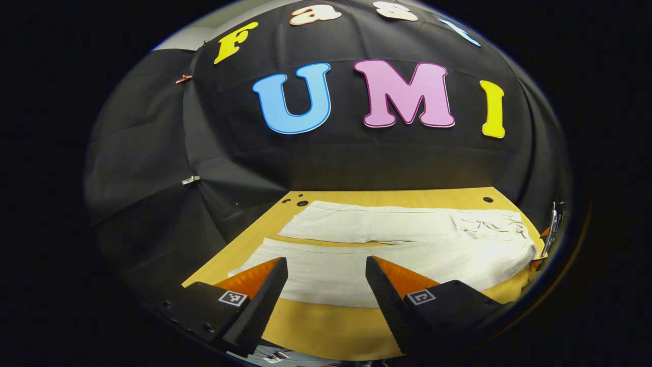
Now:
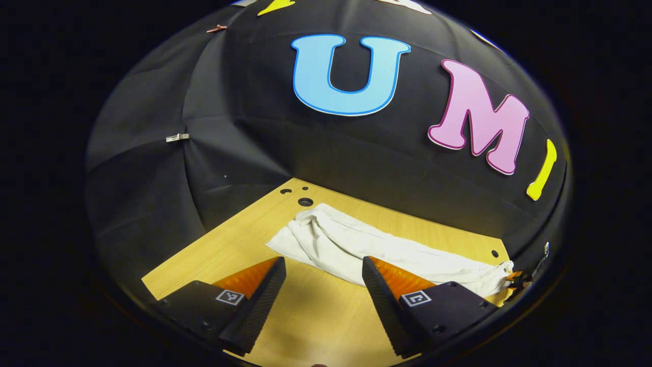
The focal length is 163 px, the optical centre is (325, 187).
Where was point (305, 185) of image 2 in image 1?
[300, 193]
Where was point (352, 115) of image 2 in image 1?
[310, 130]
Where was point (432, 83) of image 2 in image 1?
[353, 85]
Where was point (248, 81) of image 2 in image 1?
[231, 125]
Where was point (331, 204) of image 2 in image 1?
[321, 199]
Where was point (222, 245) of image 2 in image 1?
[246, 245]
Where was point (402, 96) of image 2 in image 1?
[336, 103]
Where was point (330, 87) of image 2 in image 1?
[289, 115]
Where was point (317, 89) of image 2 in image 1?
[282, 119]
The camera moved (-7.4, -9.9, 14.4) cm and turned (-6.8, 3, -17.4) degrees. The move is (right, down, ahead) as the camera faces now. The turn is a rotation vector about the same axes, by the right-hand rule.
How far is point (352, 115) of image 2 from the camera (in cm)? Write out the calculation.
In image 1: (310, 130)
Lens distortion: too large to triangulate
Depth by eye ≈ 39.7 cm
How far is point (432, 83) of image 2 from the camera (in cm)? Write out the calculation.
In image 1: (353, 85)
Lens distortion: too large to triangulate
Depth by eye ≈ 25.4 cm
